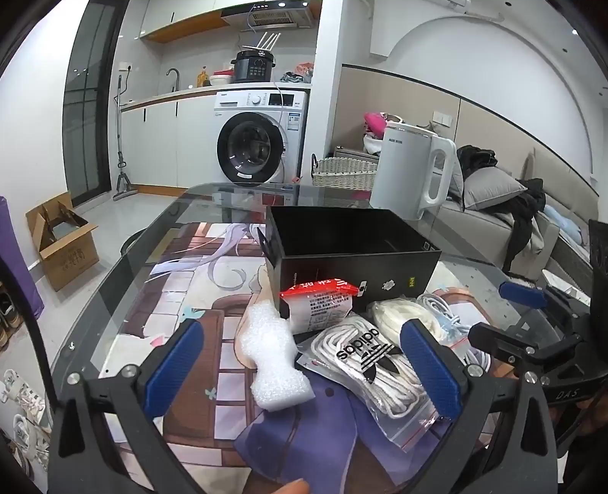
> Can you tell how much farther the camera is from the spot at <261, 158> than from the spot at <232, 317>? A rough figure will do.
I'd say 1.2 meters.
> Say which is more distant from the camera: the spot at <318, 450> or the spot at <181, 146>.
The more distant is the spot at <181, 146>.
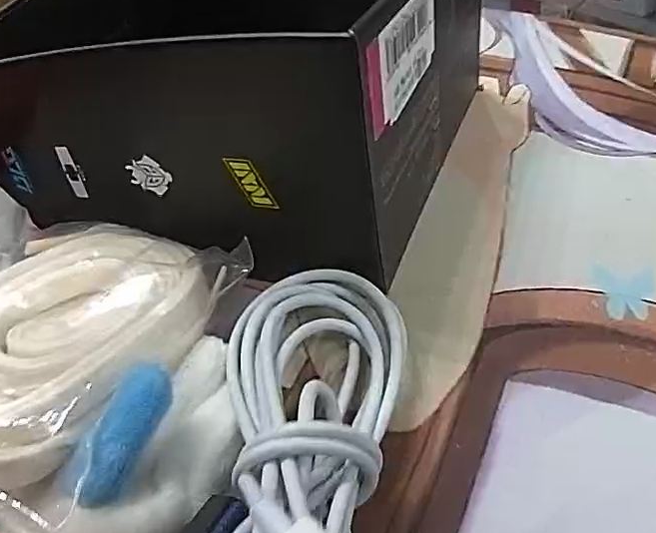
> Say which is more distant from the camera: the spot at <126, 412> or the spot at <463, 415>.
The more distant is the spot at <463, 415>.
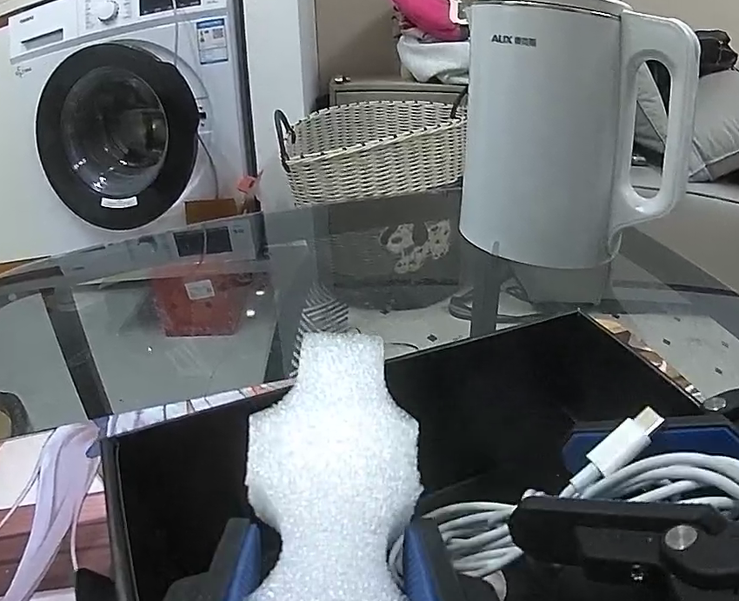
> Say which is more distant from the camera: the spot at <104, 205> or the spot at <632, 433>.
The more distant is the spot at <104, 205>.
